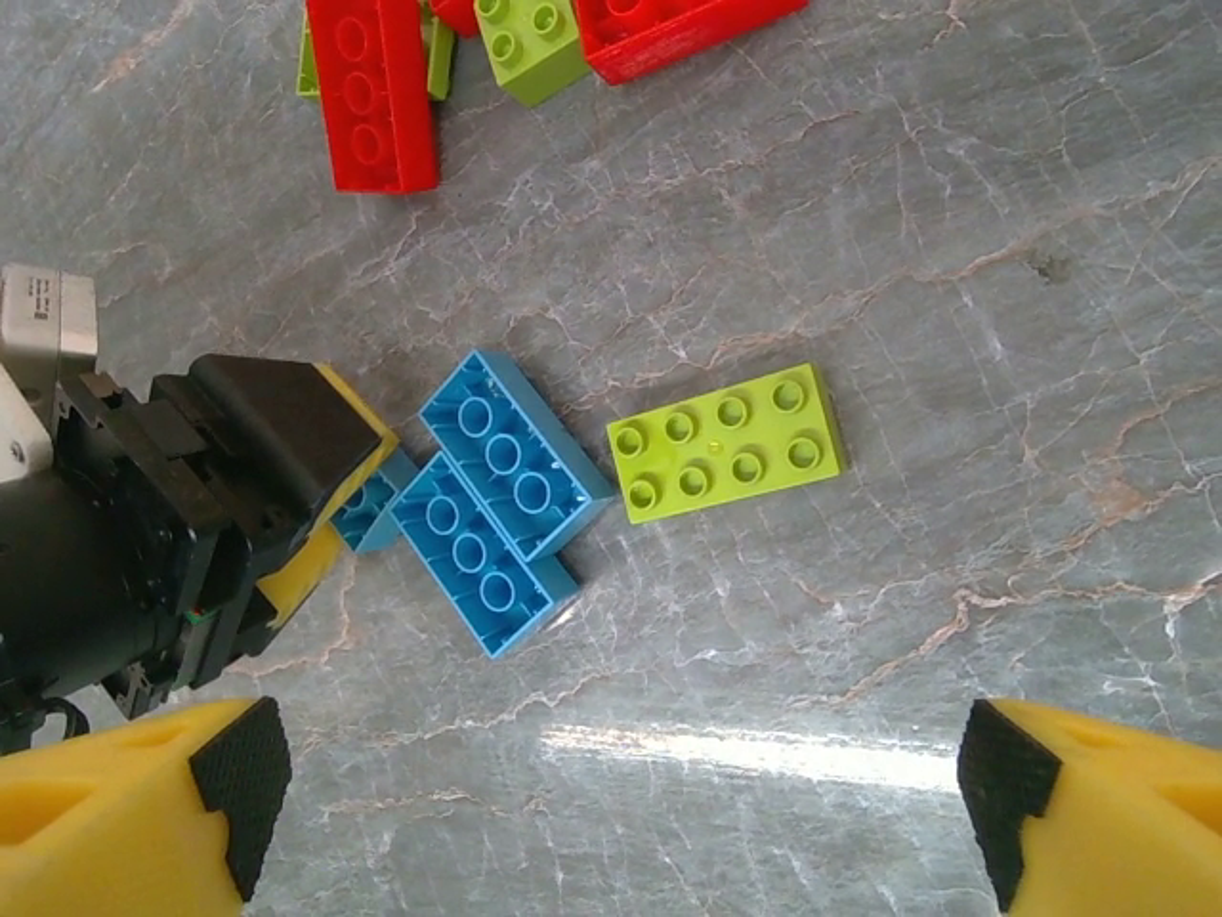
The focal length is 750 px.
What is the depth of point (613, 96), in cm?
24.3
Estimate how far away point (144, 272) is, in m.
0.34
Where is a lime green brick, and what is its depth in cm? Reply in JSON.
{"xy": [757, 438], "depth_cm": 20.8}
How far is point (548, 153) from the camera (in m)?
0.25
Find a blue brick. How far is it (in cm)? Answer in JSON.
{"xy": [541, 488], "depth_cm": 24.3}
